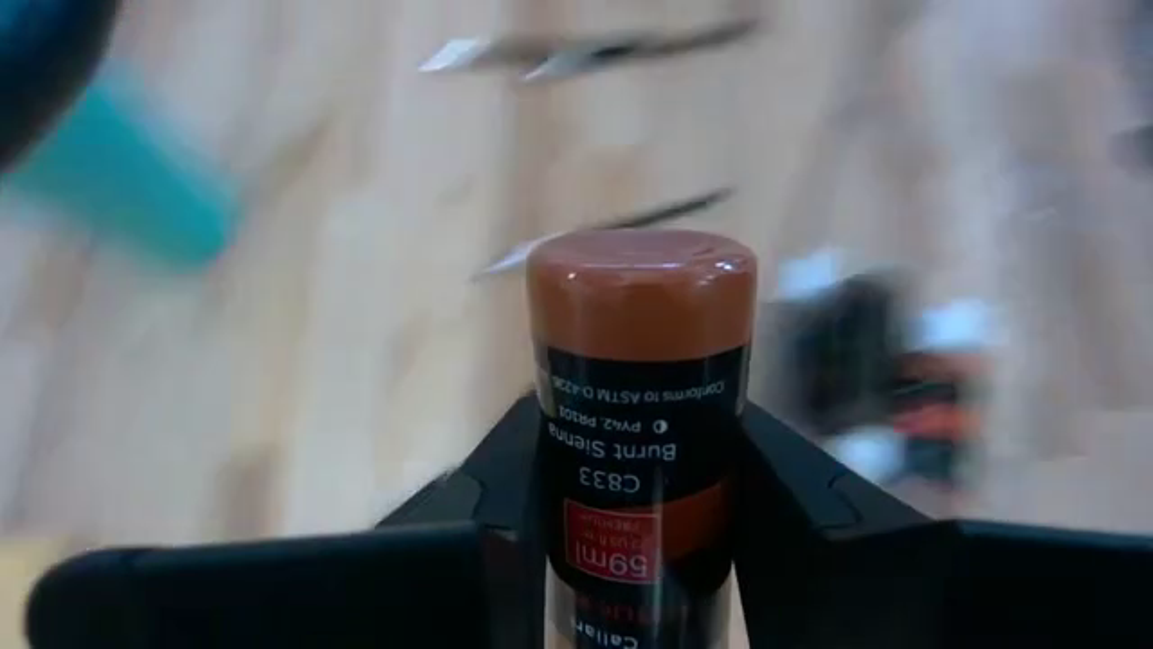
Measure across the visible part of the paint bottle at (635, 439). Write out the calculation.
Actual span ≈ 2.8 cm
Edges: (541, 439), (737, 439)
Span in the image = 737 - 541 = 196 px
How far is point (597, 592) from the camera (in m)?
0.08
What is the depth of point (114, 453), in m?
0.28
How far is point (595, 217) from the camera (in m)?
0.32
